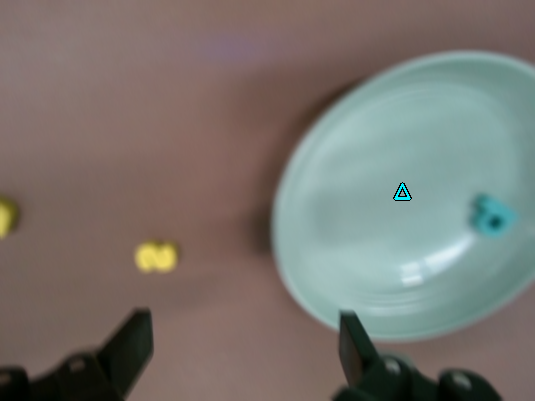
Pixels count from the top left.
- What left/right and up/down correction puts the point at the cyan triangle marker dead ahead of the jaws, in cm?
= right 10.1; up 6.0
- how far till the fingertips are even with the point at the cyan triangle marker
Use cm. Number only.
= 6.0
